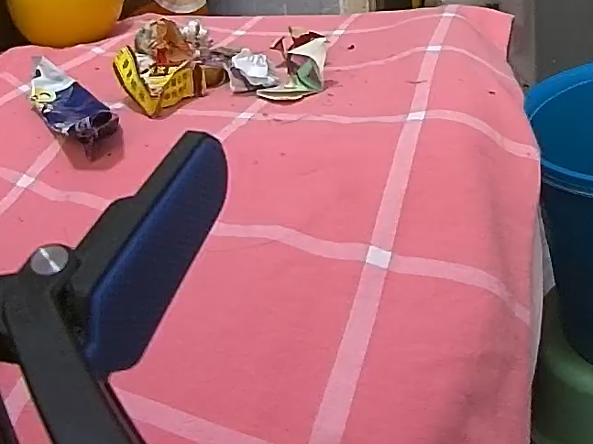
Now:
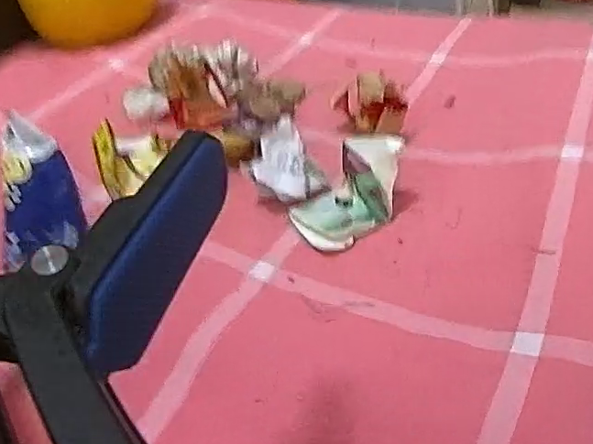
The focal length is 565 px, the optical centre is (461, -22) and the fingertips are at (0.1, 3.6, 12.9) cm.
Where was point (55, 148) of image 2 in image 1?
[74, 83]
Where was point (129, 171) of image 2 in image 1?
[144, 86]
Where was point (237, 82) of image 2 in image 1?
[197, 50]
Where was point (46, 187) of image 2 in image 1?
[74, 102]
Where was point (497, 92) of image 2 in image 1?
[380, 40]
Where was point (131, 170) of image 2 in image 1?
[140, 80]
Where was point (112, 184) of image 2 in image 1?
[130, 84]
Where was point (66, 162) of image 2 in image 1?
[86, 90]
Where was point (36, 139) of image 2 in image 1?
[59, 78]
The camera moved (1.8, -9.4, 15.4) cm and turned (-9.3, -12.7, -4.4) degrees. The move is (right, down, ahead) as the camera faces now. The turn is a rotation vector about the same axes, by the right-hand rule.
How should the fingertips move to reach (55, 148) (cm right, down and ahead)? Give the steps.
Match in image 1: (74, 83)
Lens distortion: too large to triangulate
Depth by eye ≈ 23.5 cm
Right of the camera ≈ -21.8 cm
Down from the camera ≈ 9.2 cm
From the fingertips = (right, down, depth) − fingertips = (-21.8, 9.2, 23.5) − (0.1, 3.6, 12.9) = (-21.9, 5.6, 10.6) cm
Between the fingers? no
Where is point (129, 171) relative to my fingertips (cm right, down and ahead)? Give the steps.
Match in image 1: (144, 86)
Lens distortion: too large to triangulate
Depth by eye ≈ 22.1 cm
Right of the camera ≈ -15.6 cm
Down from the camera ≈ 9.1 cm
From the fingertips = (right, down, depth) − fingertips = (-15.6, 9.1, 22.1) − (0.1, 3.6, 12.9) = (-15.7, 5.5, 9.2) cm
Between the fingers? no
